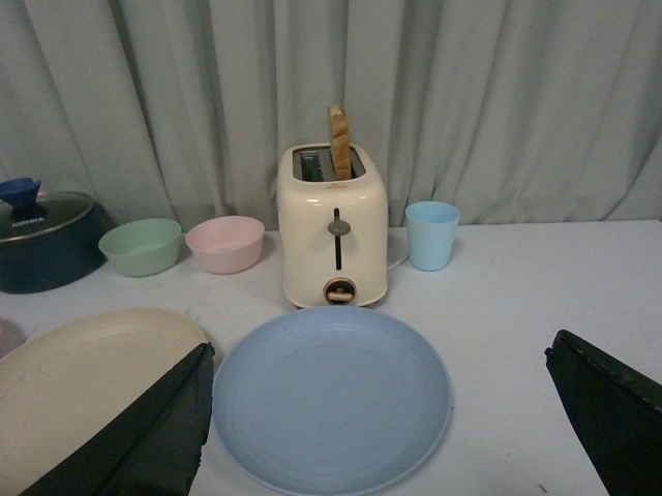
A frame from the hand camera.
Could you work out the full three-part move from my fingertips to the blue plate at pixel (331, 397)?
Move 9 mm left, 258 mm down and 205 mm forward.
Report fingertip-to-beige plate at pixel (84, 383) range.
The gap is 438 mm.
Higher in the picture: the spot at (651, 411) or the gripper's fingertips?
In the picture, the gripper's fingertips appear higher than the spot at (651, 411).
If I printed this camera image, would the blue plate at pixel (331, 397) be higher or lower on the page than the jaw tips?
In the camera image, the blue plate at pixel (331, 397) appears lower than the jaw tips.
